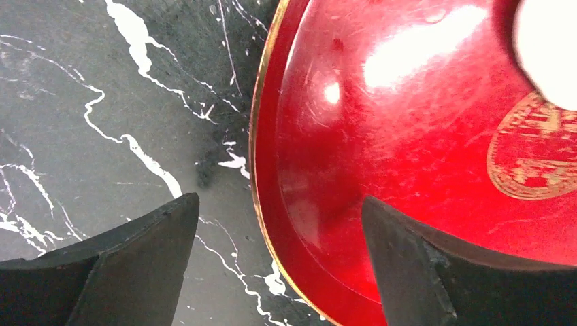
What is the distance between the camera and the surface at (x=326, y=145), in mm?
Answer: approximately 141 mm
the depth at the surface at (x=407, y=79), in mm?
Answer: approximately 126 mm
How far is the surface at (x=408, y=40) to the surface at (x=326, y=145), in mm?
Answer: approximately 56 mm
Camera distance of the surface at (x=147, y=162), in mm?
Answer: approximately 147 mm
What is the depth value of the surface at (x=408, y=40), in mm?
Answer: approximately 118 mm
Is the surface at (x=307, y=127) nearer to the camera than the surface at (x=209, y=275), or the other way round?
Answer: the surface at (x=307, y=127)
